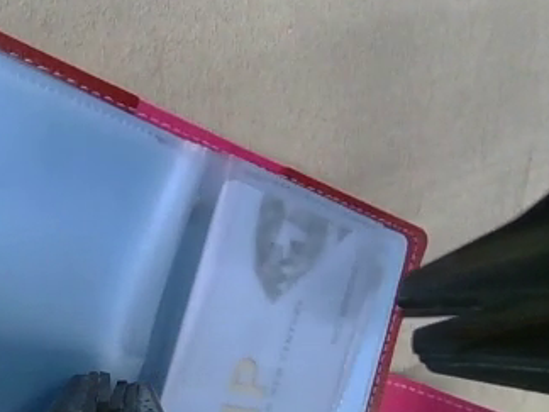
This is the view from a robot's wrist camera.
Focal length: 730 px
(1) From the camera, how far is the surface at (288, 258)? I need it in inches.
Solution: Looks like 6.7 inches.
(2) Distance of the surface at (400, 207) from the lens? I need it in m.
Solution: I'd say 0.214 metres.
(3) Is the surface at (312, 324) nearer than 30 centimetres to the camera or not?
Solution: yes
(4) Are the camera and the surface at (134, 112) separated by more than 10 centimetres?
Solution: yes
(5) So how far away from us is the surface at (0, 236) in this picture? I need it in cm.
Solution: I'd say 12.5 centimetres.
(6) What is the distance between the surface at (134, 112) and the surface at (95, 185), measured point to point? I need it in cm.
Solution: Somewhere around 1.9 centimetres.
